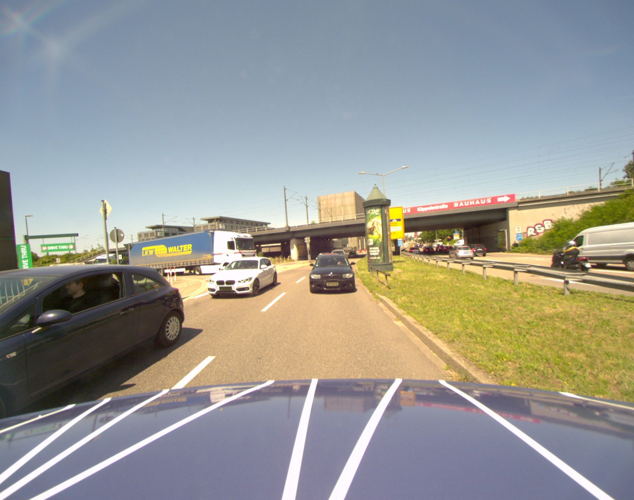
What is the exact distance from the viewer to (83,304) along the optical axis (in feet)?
10.6

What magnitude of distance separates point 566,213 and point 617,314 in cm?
3565

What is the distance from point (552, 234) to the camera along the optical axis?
90.9 feet

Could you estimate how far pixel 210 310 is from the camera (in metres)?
7.56

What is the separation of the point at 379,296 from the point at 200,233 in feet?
65.0

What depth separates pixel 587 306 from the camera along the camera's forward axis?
19.5 ft

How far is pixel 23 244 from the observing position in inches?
480

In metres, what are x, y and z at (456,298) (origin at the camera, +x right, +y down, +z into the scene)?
(4.29, 1.49, 7.66)

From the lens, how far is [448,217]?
38.6 metres

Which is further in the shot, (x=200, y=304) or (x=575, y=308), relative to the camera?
(x=200, y=304)

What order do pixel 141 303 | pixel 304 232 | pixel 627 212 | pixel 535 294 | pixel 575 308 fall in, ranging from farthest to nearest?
pixel 304 232 > pixel 627 212 > pixel 535 294 > pixel 575 308 > pixel 141 303

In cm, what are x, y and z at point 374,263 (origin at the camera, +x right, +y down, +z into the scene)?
(346, 81, 1493)

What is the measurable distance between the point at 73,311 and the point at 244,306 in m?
5.15

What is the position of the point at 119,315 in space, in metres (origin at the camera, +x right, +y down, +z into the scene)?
(-2.61, 0.86, 3.23)

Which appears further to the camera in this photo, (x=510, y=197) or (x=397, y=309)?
(x=510, y=197)

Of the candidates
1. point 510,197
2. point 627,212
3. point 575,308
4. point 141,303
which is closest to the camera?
point 141,303

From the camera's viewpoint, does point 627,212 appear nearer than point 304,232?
Yes

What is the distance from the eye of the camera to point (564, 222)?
28.7m

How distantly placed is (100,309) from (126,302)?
297 mm

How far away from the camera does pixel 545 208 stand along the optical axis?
3167 cm

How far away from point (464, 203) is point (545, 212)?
8.98 metres

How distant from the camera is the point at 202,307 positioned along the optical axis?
26.4 feet

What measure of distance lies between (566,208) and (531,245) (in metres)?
6.28
